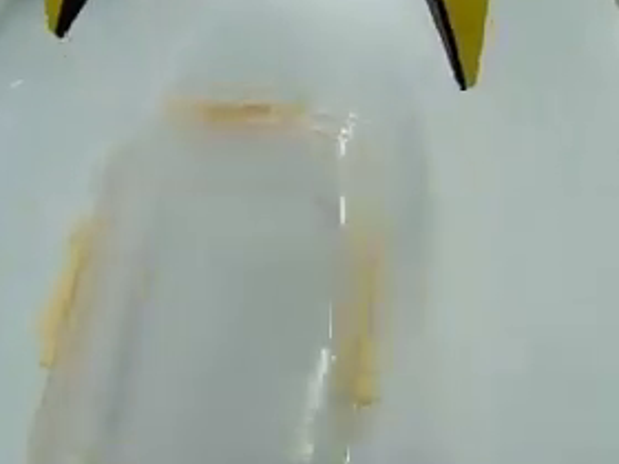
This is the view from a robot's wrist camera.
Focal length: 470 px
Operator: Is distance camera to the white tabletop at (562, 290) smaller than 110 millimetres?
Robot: Nope.
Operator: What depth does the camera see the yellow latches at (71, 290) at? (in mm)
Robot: Its depth is about 238 millimetres.
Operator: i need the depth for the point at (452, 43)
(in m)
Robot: 0.15 metres, roughly.
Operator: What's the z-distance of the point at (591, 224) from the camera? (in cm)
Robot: 25 centimetres or so.
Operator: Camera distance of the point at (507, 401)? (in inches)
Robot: I'd say 8 inches.
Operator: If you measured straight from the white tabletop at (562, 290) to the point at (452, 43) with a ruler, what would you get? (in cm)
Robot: I get 15 centimetres.
